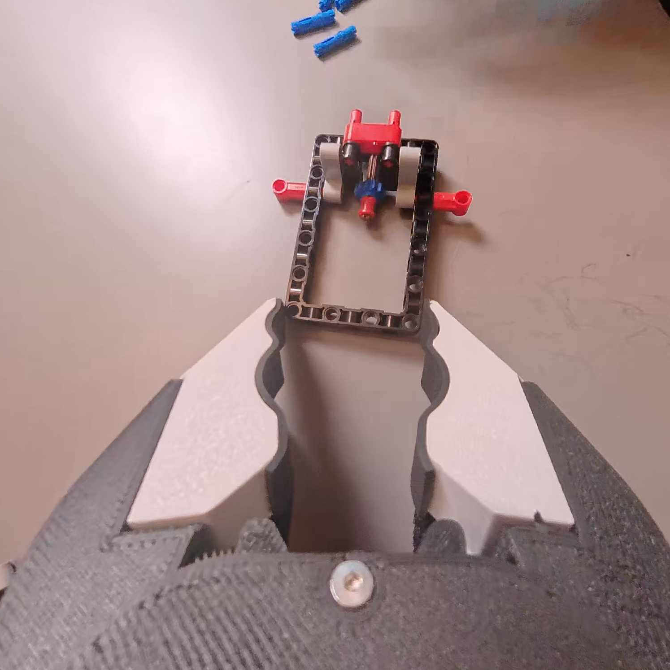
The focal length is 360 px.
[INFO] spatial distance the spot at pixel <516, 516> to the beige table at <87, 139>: 9.2 inches
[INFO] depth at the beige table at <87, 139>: 7.3 inches
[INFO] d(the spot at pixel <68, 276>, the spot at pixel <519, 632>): 7.8 inches
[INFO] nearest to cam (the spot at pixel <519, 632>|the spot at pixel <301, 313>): the spot at pixel <519, 632>
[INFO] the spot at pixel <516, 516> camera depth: 2.4 inches
